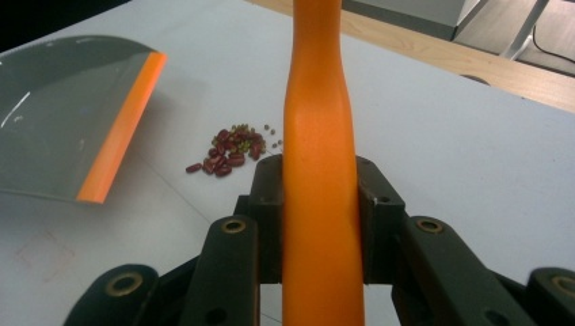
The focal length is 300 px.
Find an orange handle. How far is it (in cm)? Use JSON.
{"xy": [322, 281], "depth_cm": 7.5}
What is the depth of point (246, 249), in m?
0.063
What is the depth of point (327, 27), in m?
0.098
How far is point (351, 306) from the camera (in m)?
0.073
